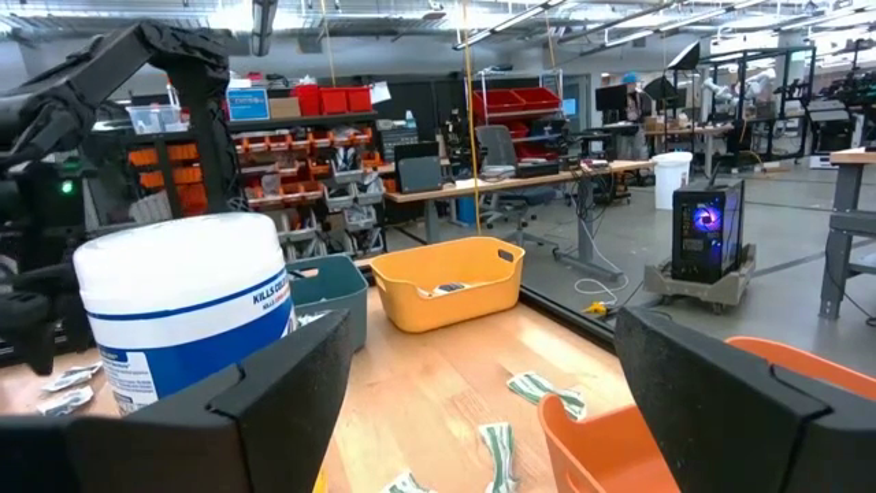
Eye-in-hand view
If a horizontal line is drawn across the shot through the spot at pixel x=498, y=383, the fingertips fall above it.
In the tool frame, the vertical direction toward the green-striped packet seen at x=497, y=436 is down.
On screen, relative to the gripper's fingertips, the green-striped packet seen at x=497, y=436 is lower.
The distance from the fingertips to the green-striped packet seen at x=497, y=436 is 299 millimeters.
